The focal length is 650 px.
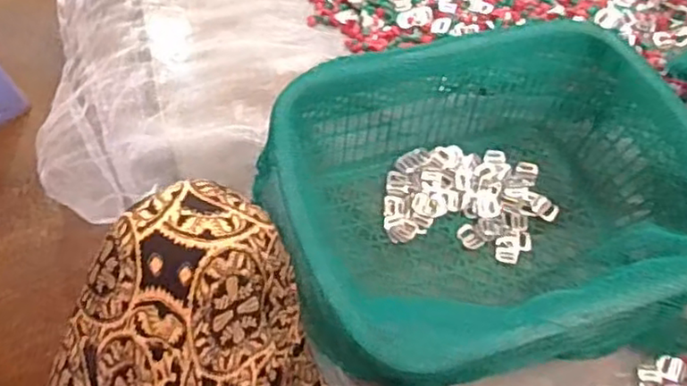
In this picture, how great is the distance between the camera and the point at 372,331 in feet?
1.955

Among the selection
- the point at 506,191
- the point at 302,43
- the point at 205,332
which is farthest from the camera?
the point at 302,43

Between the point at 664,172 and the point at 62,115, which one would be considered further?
the point at 62,115

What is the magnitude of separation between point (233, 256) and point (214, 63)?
0.629 metres

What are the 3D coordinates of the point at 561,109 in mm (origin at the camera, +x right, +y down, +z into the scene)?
(293, -114, 897)

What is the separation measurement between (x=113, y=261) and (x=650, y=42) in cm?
92.4

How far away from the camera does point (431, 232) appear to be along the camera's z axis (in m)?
0.831

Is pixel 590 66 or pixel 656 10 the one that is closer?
pixel 590 66

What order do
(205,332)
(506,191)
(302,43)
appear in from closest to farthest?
1. (205,332)
2. (506,191)
3. (302,43)

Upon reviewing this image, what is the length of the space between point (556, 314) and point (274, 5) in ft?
2.070

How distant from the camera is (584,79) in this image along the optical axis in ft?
2.801

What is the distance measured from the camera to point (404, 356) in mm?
584

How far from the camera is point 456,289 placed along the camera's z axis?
0.797m

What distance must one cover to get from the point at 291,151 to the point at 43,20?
725 millimetres

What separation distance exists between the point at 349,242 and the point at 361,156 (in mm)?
120

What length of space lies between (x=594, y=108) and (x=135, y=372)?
69.4 centimetres

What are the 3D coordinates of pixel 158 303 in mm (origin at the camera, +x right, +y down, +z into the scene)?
(-102, 61, 354)

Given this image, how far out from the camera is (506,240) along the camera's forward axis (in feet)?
2.751

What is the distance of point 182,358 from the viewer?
365 millimetres

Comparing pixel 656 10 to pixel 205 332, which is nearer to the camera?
pixel 205 332

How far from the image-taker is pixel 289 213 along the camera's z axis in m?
0.634

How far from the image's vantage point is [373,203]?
839 mm

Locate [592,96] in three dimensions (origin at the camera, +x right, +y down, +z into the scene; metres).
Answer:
(0.318, -0.125, 0.853)
